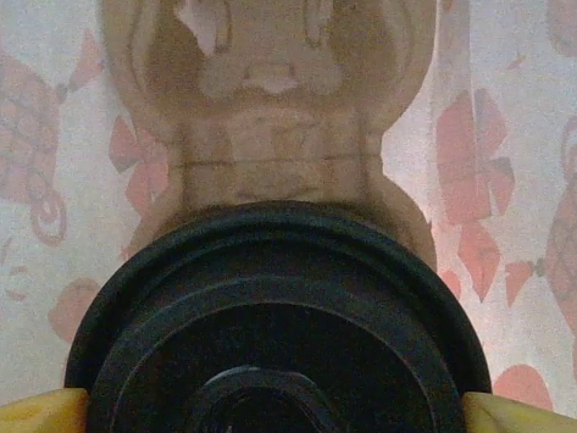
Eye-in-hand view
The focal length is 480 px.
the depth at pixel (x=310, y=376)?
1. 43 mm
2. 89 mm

2

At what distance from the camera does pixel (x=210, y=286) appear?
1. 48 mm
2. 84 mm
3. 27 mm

2

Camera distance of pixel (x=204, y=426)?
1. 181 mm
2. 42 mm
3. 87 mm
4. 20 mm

3

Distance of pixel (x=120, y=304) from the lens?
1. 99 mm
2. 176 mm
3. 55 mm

1

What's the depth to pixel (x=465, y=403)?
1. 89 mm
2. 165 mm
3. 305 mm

1

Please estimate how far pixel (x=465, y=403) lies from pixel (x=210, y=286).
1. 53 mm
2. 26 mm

1

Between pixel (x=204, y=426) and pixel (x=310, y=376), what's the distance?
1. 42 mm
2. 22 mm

2

